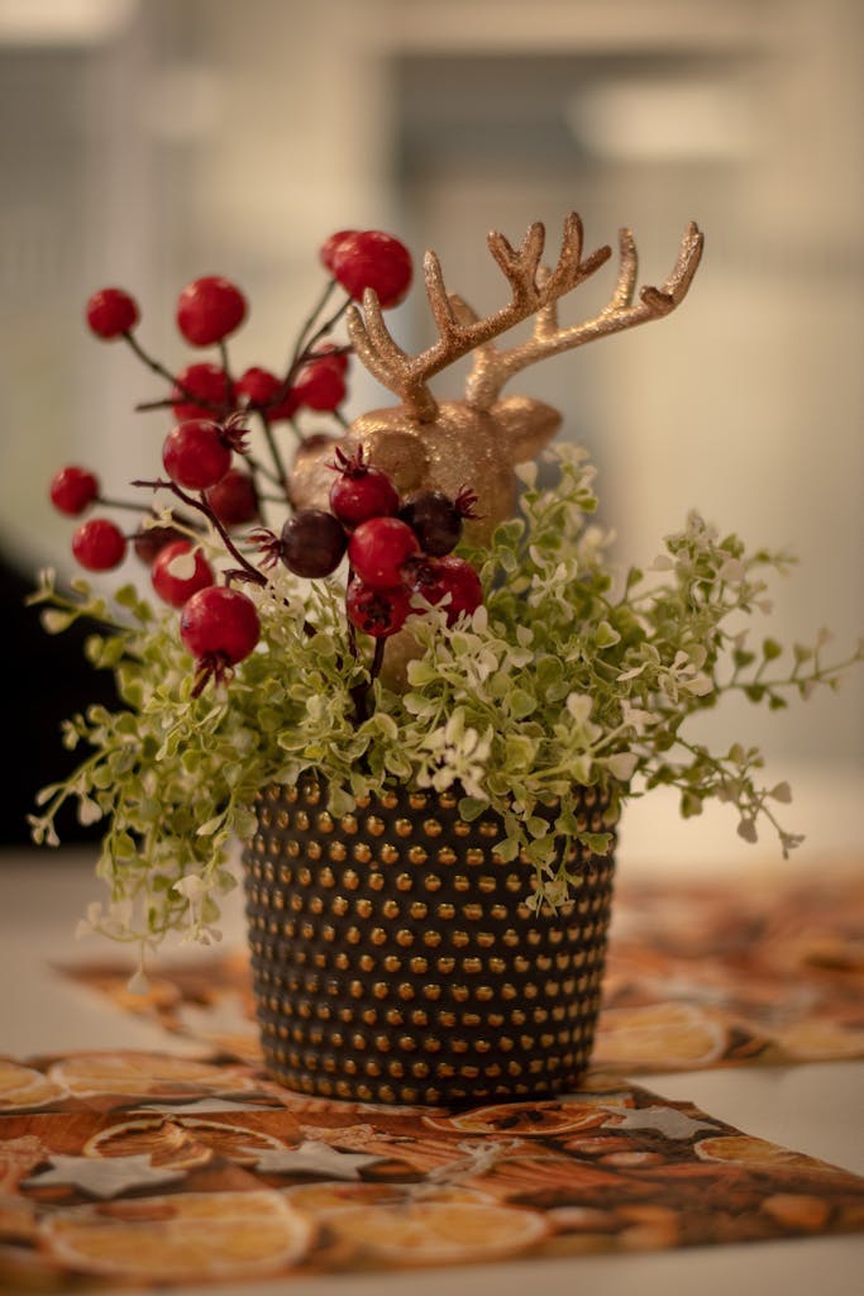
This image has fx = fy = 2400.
**Question:** I'm curious how wide the flower pot at pixel 418,951 is.
Options: 100 mm | 182 mm | 55 mm | 330 mm
**Answer:** 100 mm

**Question:** Quick check: width of the red berry cluster at pixel 244,479?
Options: 113 mm | 216 mm
**Answer:** 113 mm

**Question:** Report the depth value at the flower pot at pixel 418,951.
Options: 437 mm | 205 mm | 639 mm | 299 mm
**Answer:** 639 mm

